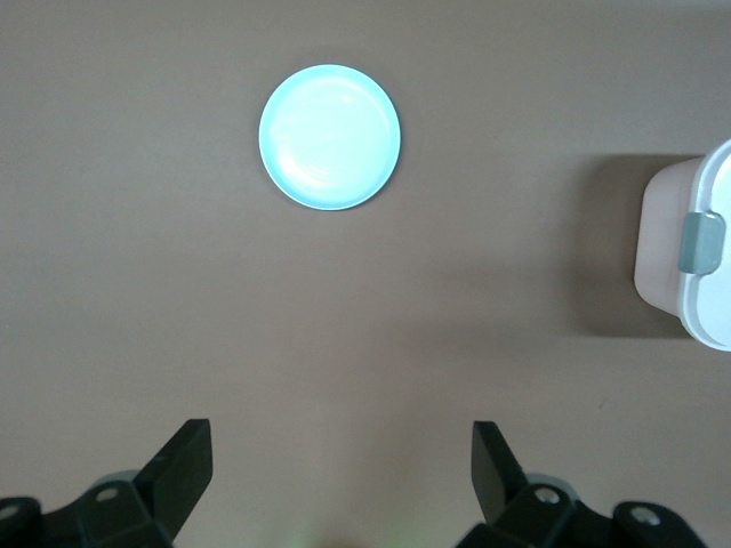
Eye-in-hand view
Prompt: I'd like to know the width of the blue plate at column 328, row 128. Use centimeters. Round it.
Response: Maybe 18 cm.

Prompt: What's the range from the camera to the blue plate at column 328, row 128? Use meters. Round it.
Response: The depth is 0.59 m.

